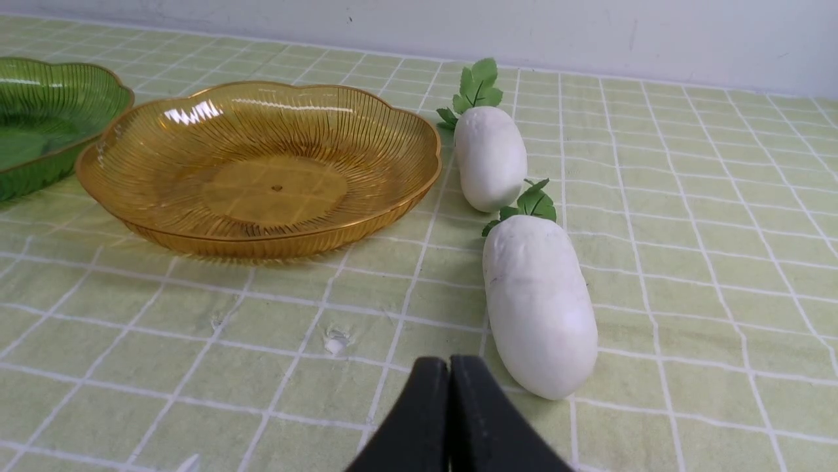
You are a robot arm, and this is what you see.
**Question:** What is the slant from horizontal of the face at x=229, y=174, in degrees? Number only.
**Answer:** 3

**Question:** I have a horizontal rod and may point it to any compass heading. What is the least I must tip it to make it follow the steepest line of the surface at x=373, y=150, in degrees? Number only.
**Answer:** 33

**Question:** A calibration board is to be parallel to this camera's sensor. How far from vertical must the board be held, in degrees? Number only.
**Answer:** 33

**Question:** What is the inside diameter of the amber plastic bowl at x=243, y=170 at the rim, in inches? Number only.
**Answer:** 9.1

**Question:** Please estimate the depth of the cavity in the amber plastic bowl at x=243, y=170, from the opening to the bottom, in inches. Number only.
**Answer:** 1.6

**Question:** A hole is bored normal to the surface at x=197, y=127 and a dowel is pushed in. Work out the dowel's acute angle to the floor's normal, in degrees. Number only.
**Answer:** 41

